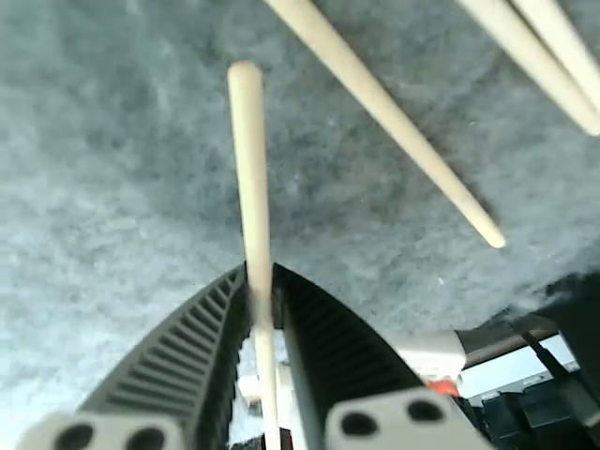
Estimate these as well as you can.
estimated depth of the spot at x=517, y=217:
6.0 in
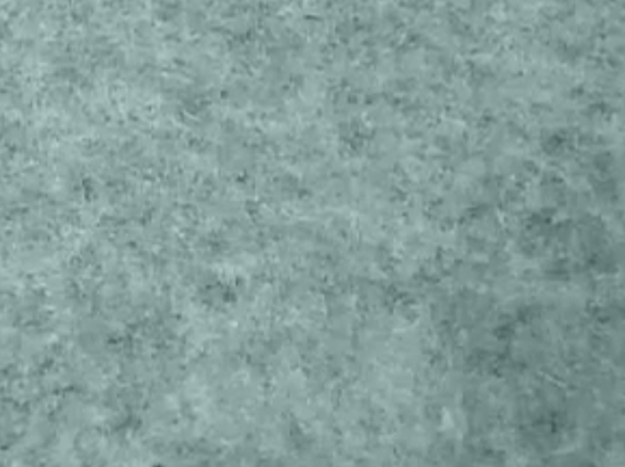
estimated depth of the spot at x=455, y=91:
8.9 in
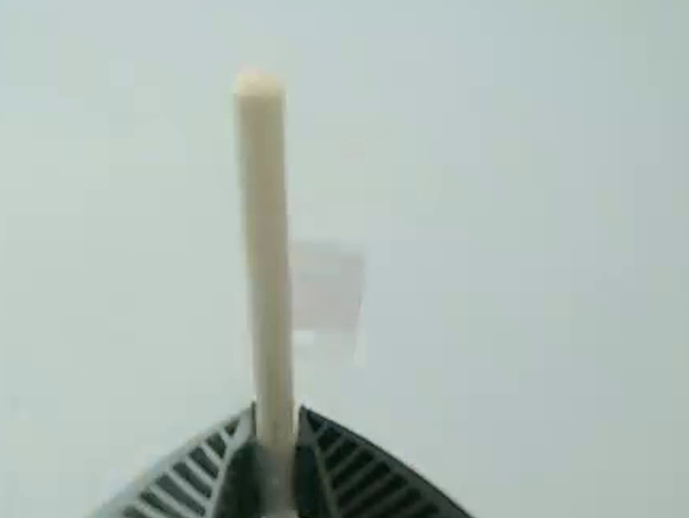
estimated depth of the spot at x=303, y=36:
17.3 in
